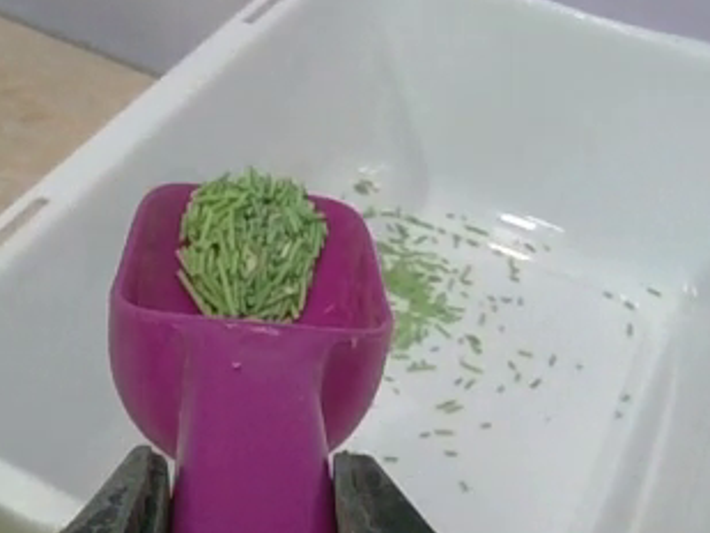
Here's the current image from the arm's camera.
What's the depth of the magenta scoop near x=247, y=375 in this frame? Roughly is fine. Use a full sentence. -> The magenta scoop near x=247, y=375 appears at a camera distance of 16 cm.
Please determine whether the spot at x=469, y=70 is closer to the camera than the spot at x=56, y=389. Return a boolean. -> False
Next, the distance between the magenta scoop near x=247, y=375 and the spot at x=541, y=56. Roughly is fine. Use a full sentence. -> The 3D distance between the magenta scoop near x=247, y=375 and the spot at x=541, y=56 comes to 47 cm.
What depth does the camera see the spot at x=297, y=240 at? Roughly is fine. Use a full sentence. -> The camera sees the spot at x=297, y=240 at a depth of 24 cm.
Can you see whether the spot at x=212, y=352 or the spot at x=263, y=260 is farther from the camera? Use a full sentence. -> Between the spot at x=212, y=352 and the spot at x=263, y=260, the one lying at greater depth is the spot at x=263, y=260.
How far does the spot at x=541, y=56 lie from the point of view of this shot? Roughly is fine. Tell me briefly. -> The spot at x=541, y=56 sits 59 cm from the camera.
